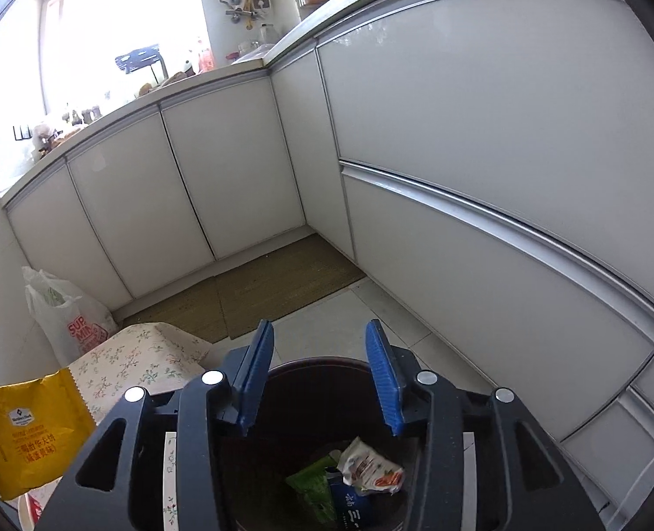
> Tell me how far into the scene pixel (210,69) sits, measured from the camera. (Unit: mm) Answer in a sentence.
Along the camera's viewing axis, pixel (210,69) is 1036 mm out.
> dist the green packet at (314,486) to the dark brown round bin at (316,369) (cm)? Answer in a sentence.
Going straight from the green packet at (314,486) to the dark brown round bin at (316,369) covers 26.7 cm.
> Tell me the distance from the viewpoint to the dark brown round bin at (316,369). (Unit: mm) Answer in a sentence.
Along the camera's viewing axis, the dark brown round bin at (316,369) is 325 mm out.
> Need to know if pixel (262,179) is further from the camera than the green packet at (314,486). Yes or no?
Yes
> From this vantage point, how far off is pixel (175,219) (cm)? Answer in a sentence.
Pixel (175,219) appears at a camera distance of 85.2 cm.
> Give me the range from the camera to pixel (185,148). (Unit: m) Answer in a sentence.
The estimated depth of pixel (185,148) from the camera is 0.760 m.
